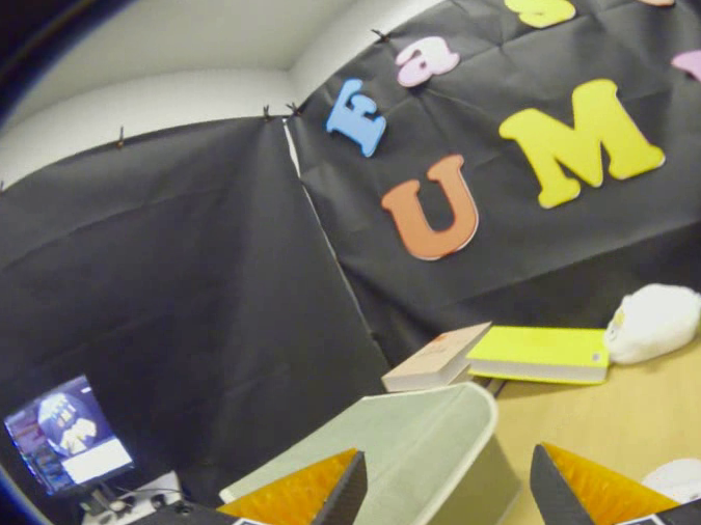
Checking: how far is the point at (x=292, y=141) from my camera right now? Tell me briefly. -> Somewhere near 1499 mm.
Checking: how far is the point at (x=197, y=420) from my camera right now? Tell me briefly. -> Somewhere near 832 mm.
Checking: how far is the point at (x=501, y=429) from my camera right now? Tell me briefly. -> Somewhere near 423 mm.
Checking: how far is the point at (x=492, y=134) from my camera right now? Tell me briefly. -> Somewhere near 818 mm.
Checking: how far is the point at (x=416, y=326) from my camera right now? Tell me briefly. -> Somewhere near 1095 mm.
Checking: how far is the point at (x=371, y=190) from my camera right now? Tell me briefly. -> Somewhere near 1184 mm.
